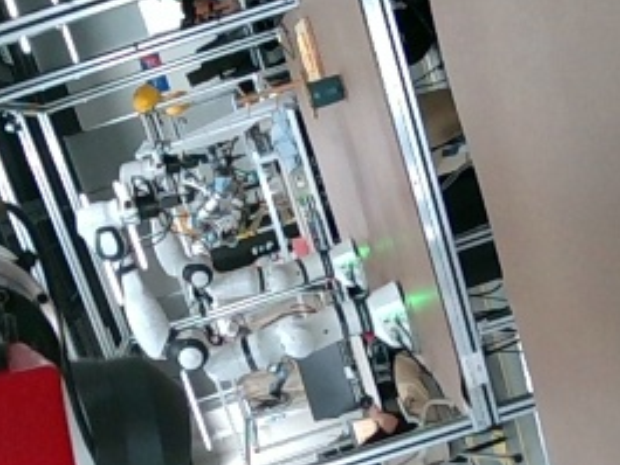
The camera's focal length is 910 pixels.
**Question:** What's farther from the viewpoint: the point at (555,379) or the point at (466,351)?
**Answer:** the point at (466,351)

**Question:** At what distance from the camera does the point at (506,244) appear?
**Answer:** ~4.5 feet

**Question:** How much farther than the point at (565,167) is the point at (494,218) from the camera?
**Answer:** ~1.2 feet

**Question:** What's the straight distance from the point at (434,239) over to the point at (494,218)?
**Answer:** ~2.0 feet

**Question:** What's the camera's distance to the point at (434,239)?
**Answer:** ~6.6 feet

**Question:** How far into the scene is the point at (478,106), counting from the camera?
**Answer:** ~4.3 feet

